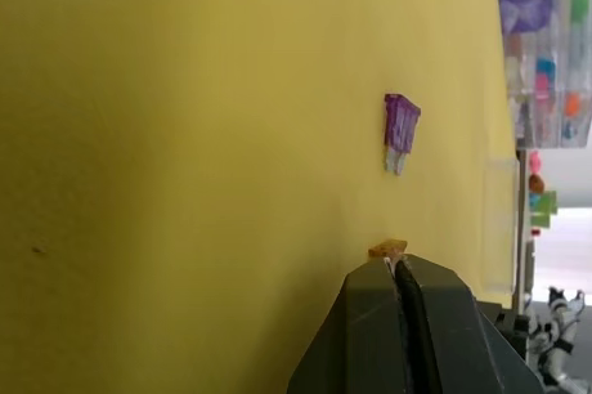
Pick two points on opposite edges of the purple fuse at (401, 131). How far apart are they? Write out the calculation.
Physical size: about 2.2 cm
Edge pixels: (400, 173), (403, 96)
Size in the image = sqrt((403 - 400)^2 + (173 - 96)^2) = 77 px
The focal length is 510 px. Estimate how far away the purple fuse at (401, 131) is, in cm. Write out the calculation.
Distance from the camera = focal length * physical size / size in the image = 510 * 2.2 / 77 = 14.6 cm
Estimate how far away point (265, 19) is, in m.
0.08
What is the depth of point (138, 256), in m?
0.06
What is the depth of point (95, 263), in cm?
5.7
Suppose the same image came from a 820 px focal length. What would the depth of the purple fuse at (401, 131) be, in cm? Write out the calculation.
Distance from the camera = focal length * physical size / size in the image = 820 * 2.2 / 77 = 23.4 cm
